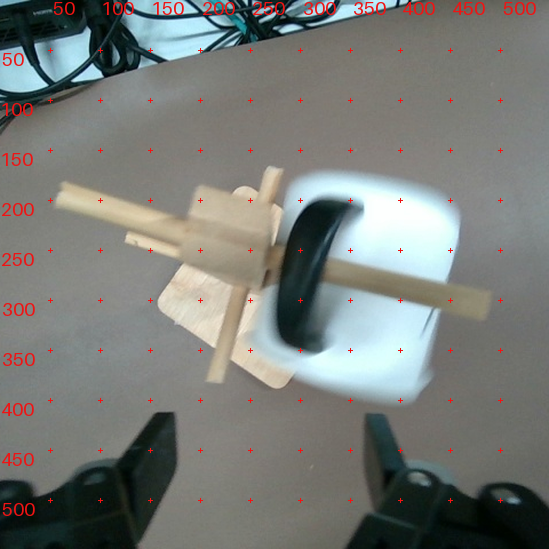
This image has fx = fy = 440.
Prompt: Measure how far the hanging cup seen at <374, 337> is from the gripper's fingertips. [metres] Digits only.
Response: 0.063

